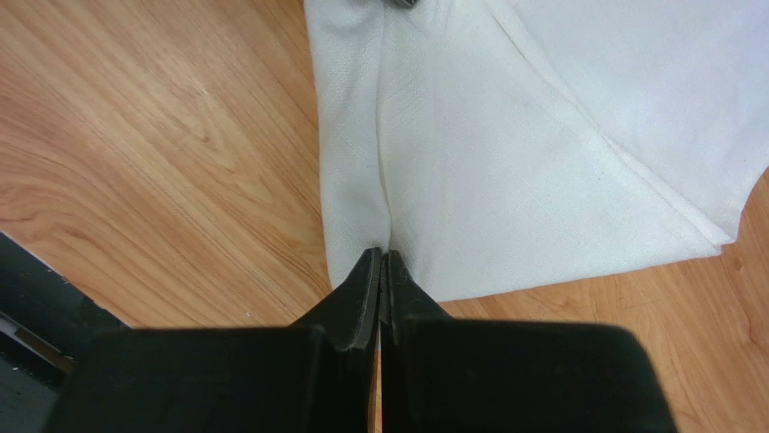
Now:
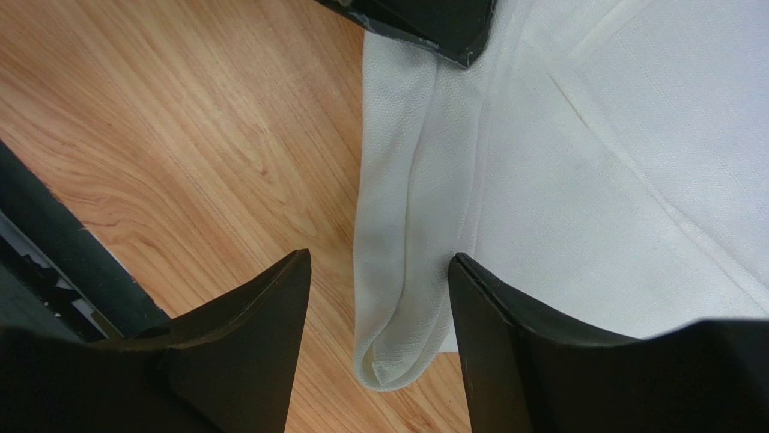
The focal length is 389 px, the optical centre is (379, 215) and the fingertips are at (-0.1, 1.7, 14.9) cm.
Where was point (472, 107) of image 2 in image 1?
[422, 47]
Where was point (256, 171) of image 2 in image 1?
[198, 138]
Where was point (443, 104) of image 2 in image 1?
[394, 44]
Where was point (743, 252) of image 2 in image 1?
[672, 176]
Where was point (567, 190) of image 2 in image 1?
[518, 128]
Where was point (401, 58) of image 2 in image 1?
out of view
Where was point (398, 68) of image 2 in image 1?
[344, 4]
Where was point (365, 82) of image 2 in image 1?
[310, 22]
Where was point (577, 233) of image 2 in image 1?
[531, 170]
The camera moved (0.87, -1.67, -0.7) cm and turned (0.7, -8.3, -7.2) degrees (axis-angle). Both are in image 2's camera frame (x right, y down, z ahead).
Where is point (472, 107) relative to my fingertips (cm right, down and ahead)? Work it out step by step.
Match in image 1: (422, 47)
Lens distortion: small
Corrected for the turn = (422, 47) rotated by (-0.7, 8.3, 7.2) degrees = (501, 58)
Disparity in y = 58 - 107 = -49 px
Pixels from centre = 58 - 215 = -157 px
Depth = (focal length * move down - pixels from centre * move ahead) / disparity = (389 * (-1.67) - (-157) * (-0.7)) / (-49) = (-649.63 - 109.9) / (-49) = -759.53 / (-49) = 15.5 cm
Right of the camera = (x - centre x) * depth / focal length = (472 - 379) * 15.5 / 389 = 3.7 cm
Down from the camera = (y - centre y) * depth / focal length = (107 - 215) * 15.5 / 389 = -4.3 cm
From the fingertips = (right, down, depth) - fingertips = (3.7, -4.3, 15.5) - (-0.1, 1.7, 14.9) = (3.8, -6.0, 0.6) cm
Would the fingertips close on that exact spot? no
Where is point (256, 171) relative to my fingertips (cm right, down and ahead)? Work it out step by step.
Match in image 1: (198, 138)
Lens distortion: small
Corrected for the turn = (198, 138) rotated by (-0.7, 8.3, 7.2) degrees = (273, 129)
Disparity in y = 129 - 171 = -42 px
Pixels from centre = 129 - 215 = -86 px
Depth = (focal length * move down - pixels from centre * move ahead) / disparity = (389 * (-1.67) - (-86) * (-0.7)) / (-42) = (-649.63 - 60.2) / (-42) = -709.83 / (-42) = 16.9 cm
Right of the camera = (x - centre x) * depth / focal length = (256 - 379) * 16.9 / 389 = -5.3 cm
Down from the camera = (y - centre y) * depth / focal length = (171 - 215) * 16.9 / 389 = -1.9 cm
From the fingertips = (right, down, depth) - fingertips = (-5.3, -1.9, 16.9) - (-0.1, 1.7, 14.9) = (-5.2, -3.6, 2.0) cm
Would the fingertips close on that exact spot? no
